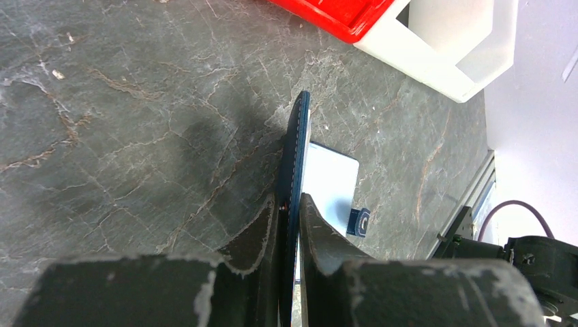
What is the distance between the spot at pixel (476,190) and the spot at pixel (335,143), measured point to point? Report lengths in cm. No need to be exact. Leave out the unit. 44
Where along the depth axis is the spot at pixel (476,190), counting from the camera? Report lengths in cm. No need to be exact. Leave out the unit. 55
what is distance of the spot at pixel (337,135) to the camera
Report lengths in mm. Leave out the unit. 240
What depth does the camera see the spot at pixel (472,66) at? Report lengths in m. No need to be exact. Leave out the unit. 0.35
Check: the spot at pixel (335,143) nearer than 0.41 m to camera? yes
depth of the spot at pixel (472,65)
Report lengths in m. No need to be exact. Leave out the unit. 0.35
